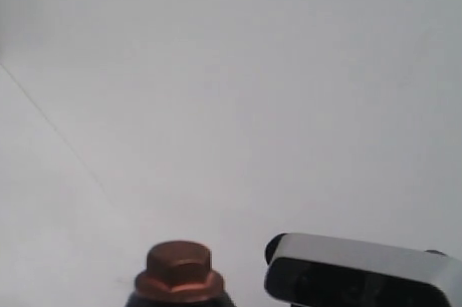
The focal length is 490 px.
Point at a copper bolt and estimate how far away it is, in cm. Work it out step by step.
Location: (179, 275)
Endpoints: (143, 271), (216, 271)
Apparent size = 216 - 143 = 73 px
Real size: about 1.6 cm
Depth = focal length * real size / apparent size = 490 * 1.6 / 73 = 10.7 cm
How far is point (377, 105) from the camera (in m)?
0.59
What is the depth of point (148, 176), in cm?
71.3
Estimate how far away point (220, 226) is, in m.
0.69
